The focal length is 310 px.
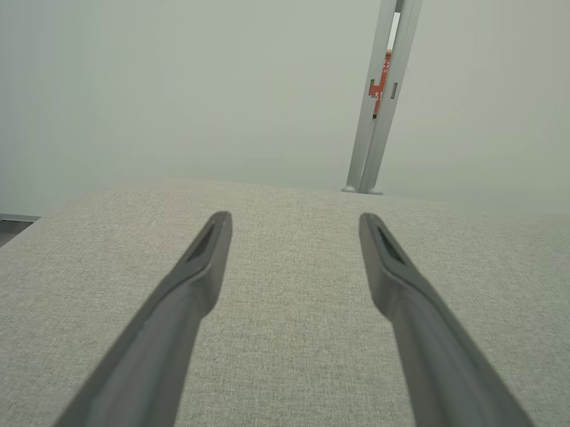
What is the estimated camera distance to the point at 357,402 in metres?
0.20

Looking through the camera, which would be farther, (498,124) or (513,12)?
(498,124)

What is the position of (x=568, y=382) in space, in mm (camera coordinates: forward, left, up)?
(216, -208, -125)

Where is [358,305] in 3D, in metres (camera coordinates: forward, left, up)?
(0.264, -0.063, -0.078)

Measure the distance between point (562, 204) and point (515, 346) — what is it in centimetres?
81.4

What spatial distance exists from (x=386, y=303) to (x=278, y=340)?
0.558 feet

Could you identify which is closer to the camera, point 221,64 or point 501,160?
point 221,64

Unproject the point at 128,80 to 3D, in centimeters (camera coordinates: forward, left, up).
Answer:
(67.3, 34.6, 29.7)

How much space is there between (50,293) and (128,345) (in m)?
0.26

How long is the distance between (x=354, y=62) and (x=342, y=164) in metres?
0.23

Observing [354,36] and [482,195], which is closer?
[354,36]

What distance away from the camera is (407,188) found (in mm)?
794

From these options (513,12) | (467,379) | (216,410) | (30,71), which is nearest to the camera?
(467,379)

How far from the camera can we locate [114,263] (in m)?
0.29

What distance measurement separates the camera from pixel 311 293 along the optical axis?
273 millimetres

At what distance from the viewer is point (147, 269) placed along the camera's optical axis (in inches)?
11.37

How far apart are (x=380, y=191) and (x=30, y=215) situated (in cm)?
96.9

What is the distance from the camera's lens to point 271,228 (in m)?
0.36

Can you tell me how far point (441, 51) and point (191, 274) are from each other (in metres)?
0.75

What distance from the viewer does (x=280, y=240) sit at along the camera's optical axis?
0.34 m

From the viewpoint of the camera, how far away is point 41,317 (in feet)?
0.78

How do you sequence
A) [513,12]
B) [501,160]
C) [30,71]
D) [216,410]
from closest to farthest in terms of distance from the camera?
[216,410] < [513,12] < [30,71] < [501,160]

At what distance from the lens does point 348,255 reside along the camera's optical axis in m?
0.32
